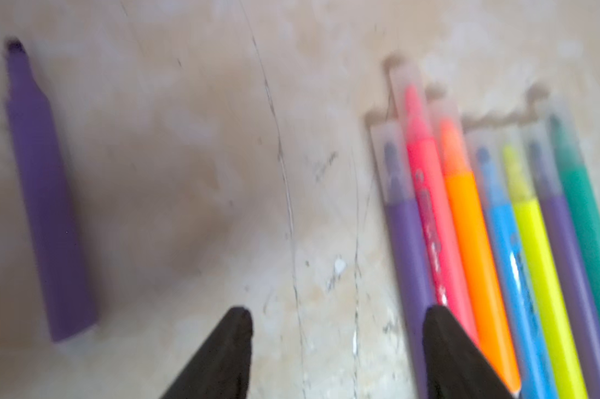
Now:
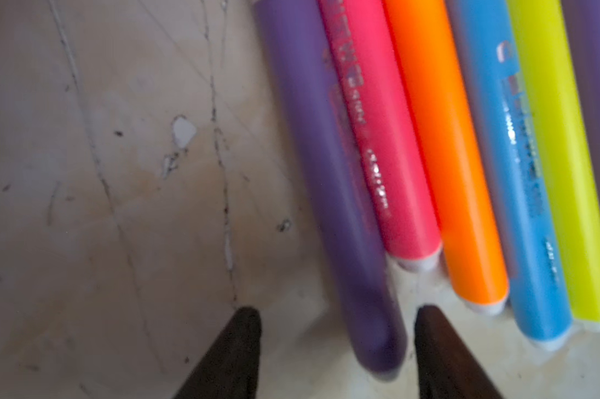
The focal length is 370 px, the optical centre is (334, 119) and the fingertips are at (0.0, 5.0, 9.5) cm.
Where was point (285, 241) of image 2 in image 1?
[387, 338]
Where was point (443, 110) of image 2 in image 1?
[481, 269]
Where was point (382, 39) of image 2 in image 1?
[450, 229]
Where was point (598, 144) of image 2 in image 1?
[569, 296]
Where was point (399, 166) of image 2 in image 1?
[457, 299]
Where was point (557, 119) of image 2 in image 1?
[544, 279]
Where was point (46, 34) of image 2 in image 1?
[281, 207]
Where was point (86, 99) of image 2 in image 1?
[294, 243]
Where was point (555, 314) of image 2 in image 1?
out of view
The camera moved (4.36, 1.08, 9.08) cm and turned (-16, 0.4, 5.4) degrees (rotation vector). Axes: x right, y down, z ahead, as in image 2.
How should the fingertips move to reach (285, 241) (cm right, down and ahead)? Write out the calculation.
Match in image 1: (387, 338)
Lens distortion: small
With the camera's turn undone = (387, 338) rotated by (16, -0.4, -5.4) degrees = (392, 211)
Disparity in x = 392 - 285 = 107 px
Pixels from centre = 392 - 334 = 58 px
Depth = (focal length · move right - pixels from centre · move ahead) / disparity = (370 · 4.36 - 58 · 9.08) / 107 = (1613.2 - 526.64) / 107 = 1086.56 / 107 = 10.2 cm
Right of the camera ≈ -1.3 cm
Down from the camera ≈ 3.1 cm
From the fingertips = (right, down, depth) - fingertips = (-1.3, 3.1, 10.2) - (0.0, 5.0, 9.5) = (-1.3, -1.9, 0.7) cm
Between the fingers? maybe
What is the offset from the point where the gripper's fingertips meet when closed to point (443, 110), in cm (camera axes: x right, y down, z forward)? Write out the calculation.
Match in image 1: (481, 269)
Lens distortion: small, but non-square pixels can throw off triangulation
Depth by eye ≈ 9.2 cm
Right of the camera = (x - centre x) · depth / focal length = (443 - 334) · 9.2 / 370 = 2.7 cm
Down from the camera = (y - centre y) · depth / focal length = (110 - 119) · 9.2 / 370 = -0.2 cm
From the fingertips = (right, down, depth) - fingertips = (2.7, -0.2, 9.2) - (0.0, 5.0, 9.5) = (2.7, -5.2, -0.3) cm
Between the fingers? no
